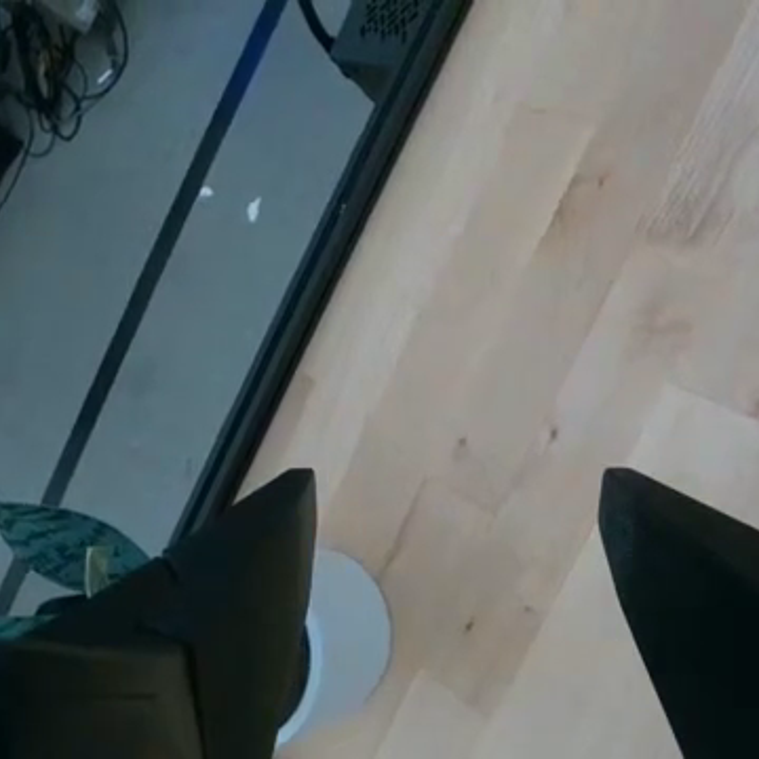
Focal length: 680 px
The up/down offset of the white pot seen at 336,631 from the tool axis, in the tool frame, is seventeen centimetres down.
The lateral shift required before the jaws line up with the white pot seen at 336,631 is four centimetres left.
